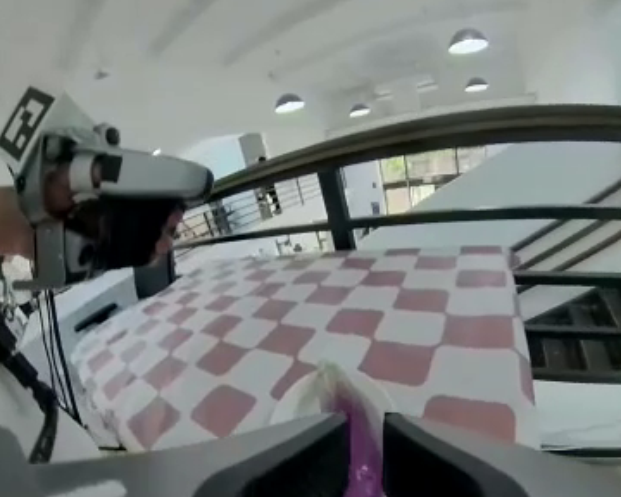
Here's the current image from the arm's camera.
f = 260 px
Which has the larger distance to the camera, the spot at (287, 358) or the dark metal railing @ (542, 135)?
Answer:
The dark metal railing @ (542, 135) sits farther back.
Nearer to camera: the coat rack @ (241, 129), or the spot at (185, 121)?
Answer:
I can't spot any coat rack.
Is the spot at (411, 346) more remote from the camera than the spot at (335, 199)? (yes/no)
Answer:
no
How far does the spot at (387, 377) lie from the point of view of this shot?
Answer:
That's 258 millimeters.
